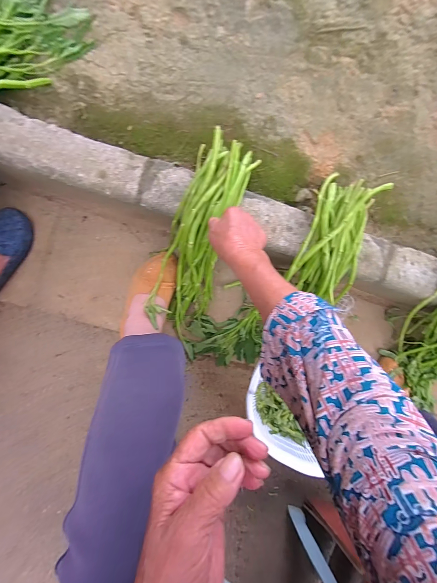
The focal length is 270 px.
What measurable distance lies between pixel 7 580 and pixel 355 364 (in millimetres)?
833

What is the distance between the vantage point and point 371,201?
528mm

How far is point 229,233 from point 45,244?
454 millimetres

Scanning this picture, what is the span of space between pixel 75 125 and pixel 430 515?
68.1 centimetres

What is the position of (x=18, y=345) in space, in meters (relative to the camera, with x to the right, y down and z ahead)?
(-0.431, 0.116, 0.573)

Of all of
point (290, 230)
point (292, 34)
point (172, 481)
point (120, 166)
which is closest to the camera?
point (172, 481)

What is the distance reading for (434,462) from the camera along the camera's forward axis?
0.171 metres

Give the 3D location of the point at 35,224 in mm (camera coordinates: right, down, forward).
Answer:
(-399, -147, 581)

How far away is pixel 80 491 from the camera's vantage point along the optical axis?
10.65 inches

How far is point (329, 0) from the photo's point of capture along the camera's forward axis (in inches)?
24.10

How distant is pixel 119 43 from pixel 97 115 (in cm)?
15.2

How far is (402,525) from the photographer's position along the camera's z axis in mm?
151

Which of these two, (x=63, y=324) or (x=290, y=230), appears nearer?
(x=290, y=230)

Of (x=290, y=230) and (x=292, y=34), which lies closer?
(x=290, y=230)

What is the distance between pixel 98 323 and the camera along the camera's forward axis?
60.1 centimetres

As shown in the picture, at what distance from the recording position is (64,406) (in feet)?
1.904

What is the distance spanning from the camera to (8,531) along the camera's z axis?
56.4 cm

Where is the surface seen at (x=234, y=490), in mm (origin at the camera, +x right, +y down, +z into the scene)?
(11, 138, 185)

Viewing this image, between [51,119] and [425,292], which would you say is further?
[425,292]

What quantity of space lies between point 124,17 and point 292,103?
0.373m

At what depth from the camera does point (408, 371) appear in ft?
2.155

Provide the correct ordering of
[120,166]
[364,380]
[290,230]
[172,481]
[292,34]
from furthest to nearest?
[292,34] → [290,230] → [120,166] → [364,380] → [172,481]

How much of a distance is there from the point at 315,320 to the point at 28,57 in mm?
675
